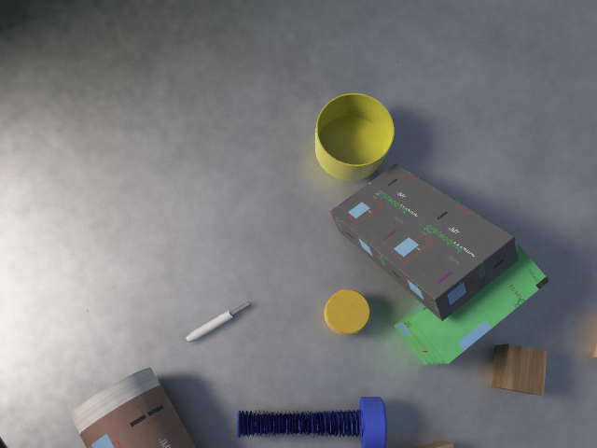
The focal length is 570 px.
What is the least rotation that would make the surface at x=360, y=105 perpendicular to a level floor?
1°.
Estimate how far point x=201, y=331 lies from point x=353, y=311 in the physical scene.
4.7 in.
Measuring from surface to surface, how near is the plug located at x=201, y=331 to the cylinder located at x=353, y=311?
2.3 in.
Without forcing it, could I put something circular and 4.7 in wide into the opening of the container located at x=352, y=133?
No.
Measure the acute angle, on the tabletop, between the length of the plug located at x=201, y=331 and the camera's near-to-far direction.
54°.
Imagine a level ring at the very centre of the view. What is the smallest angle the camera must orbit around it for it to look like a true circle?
14°.
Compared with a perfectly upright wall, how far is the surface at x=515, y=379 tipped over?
90°.
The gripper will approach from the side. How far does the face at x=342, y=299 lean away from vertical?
90°.
